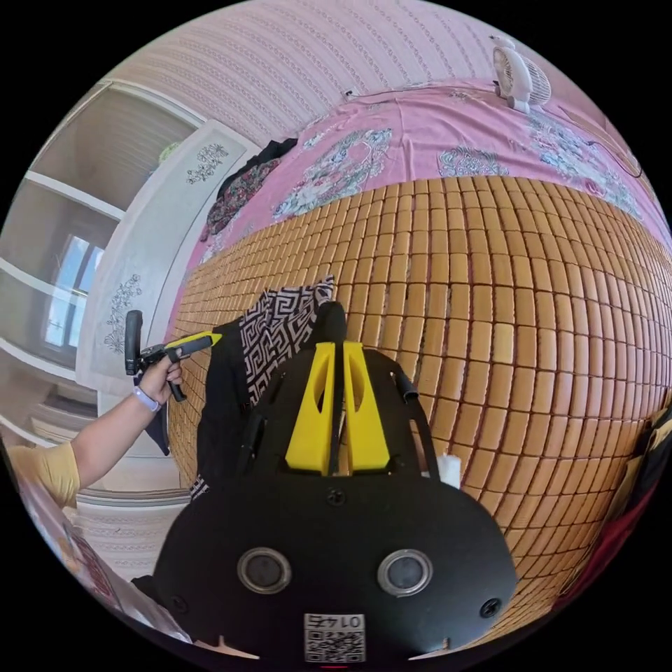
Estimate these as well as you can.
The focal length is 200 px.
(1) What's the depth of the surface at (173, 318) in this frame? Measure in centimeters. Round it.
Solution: 82 cm.
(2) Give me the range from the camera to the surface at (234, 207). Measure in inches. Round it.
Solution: 27 in.
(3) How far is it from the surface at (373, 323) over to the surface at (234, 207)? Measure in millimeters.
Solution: 891 mm.
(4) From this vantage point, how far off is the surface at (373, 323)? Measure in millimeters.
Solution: 233 mm.
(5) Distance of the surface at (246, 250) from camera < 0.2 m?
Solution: No.
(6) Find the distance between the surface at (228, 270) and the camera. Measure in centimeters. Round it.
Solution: 52 cm.
